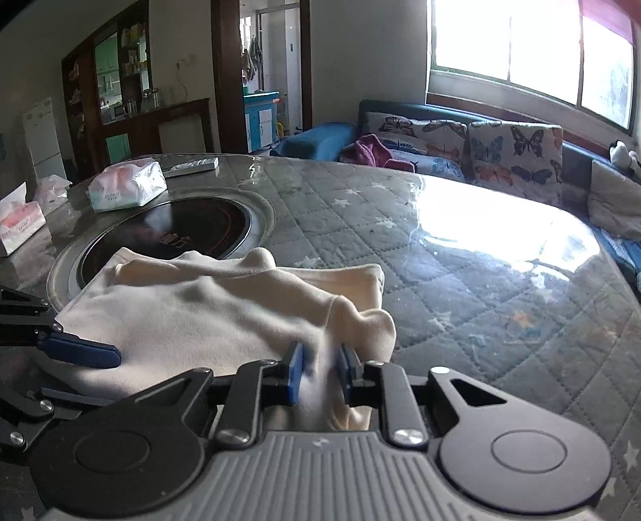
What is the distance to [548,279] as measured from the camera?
0.251 metres

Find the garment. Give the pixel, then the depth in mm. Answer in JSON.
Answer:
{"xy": [200, 316], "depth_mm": 193}

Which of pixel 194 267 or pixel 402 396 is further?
pixel 194 267

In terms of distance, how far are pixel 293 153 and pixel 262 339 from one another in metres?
1.218

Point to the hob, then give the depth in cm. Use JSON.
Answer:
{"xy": [168, 236], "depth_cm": 33.4}

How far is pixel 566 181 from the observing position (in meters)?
1.297

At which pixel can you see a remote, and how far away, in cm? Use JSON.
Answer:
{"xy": [192, 165], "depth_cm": 52.8}

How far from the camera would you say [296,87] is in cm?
384.5

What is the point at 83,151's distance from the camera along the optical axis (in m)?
2.876

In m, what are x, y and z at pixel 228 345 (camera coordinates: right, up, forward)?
(-0.056, -0.041, 0.173)

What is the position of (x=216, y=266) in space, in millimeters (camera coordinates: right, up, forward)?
(-87, 10, 238)

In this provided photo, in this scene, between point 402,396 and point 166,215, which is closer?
point 402,396

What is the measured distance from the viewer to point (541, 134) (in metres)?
1.213

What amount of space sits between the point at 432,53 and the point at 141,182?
262.0 cm

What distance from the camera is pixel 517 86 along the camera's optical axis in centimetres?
172.8

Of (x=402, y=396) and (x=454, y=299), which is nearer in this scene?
(x=402, y=396)

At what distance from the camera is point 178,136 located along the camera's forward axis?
2368mm

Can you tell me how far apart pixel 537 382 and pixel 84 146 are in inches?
187.27

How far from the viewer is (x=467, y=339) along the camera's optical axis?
0.199 m

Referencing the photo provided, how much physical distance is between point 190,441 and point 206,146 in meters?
2.786
